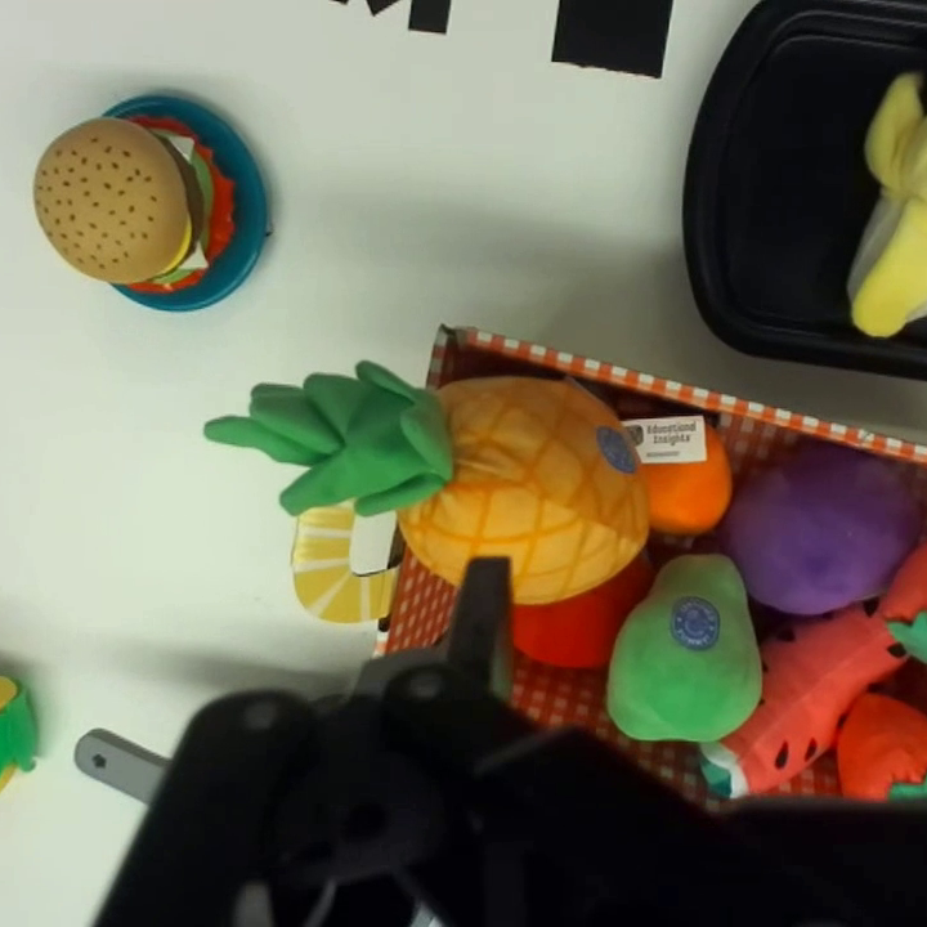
[request] Of the two upright gridlines in a rule-of-thirds overlay, which one, left or right, is closer to the rounded green plush pear?
A: left
B: right
[reply] B
[request] Would the red black-seeded plush watermelon wedge have to move leftward in the picture to reach its centre?
A: no
B: yes
[reply] B
